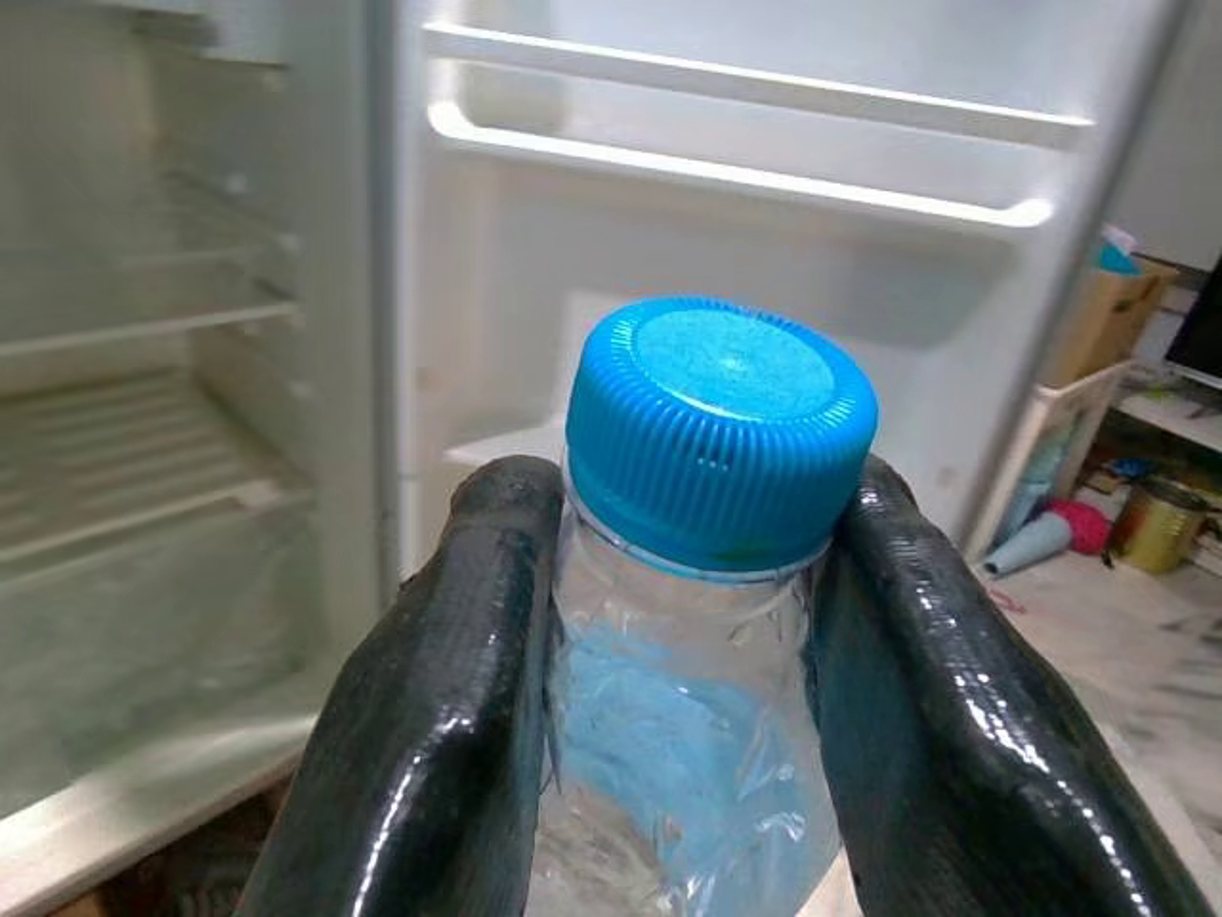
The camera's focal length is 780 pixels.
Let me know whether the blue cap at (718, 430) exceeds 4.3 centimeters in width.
Nope.

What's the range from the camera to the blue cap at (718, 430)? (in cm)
About 6.9 centimeters from the camera.

